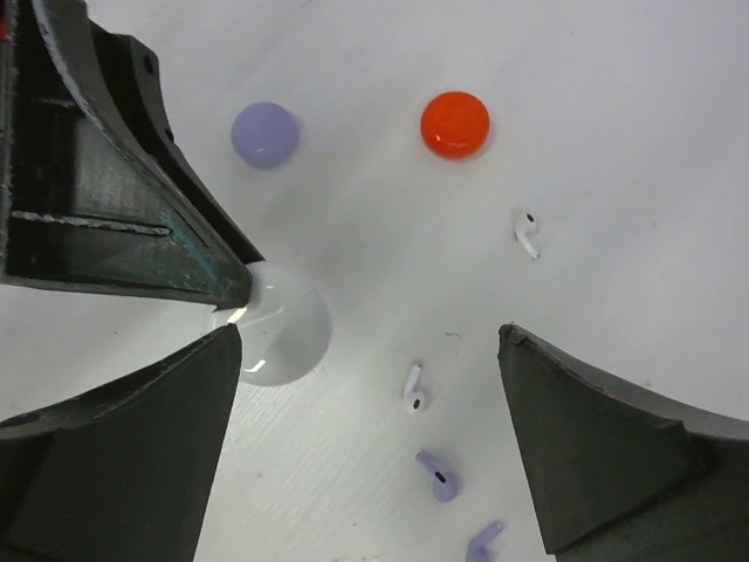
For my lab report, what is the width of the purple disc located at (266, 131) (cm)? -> Looks like 5.2 cm.
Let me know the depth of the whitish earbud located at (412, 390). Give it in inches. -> Maybe 11.9 in.
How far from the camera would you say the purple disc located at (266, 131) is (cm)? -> It's about 33.8 cm away.
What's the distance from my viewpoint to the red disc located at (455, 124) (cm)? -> Roughly 31.7 cm.
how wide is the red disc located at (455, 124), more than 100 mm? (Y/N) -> N
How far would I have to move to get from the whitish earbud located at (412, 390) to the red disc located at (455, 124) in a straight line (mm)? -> Approximately 184 mm.
